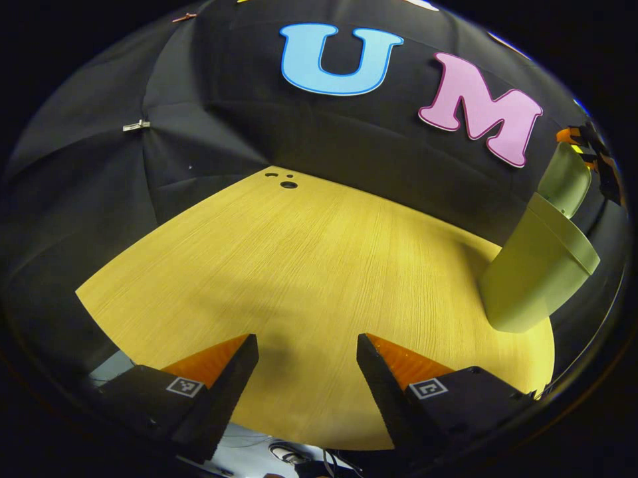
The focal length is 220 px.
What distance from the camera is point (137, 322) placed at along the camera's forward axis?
18.4 cm

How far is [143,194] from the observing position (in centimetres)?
52.5

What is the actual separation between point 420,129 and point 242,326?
2.081ft

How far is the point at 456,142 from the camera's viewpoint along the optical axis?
438 millimetres

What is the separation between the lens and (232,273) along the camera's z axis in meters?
0.31

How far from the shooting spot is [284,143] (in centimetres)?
61.4

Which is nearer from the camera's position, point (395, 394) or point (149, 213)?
point (395, 394)

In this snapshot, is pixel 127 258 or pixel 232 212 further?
pixel 232 212

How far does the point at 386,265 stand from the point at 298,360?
27.7cm

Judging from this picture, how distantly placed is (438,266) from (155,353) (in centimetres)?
57.2

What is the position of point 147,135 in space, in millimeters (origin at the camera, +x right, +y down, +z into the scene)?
(-545, -394, 440)

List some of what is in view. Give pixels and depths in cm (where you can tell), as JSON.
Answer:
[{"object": "pale green garbage bin", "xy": [535, 265]}, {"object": "wooden table", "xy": [306, 265], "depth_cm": 36.2}]

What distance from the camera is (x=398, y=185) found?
24.19 inches

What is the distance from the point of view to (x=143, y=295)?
222 millimetres

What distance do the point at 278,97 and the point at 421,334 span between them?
0.73 meters

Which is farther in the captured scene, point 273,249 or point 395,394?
point 273,249

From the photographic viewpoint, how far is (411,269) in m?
0.42

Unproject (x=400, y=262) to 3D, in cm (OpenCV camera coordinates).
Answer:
(17.6, 5.7, 43.3)
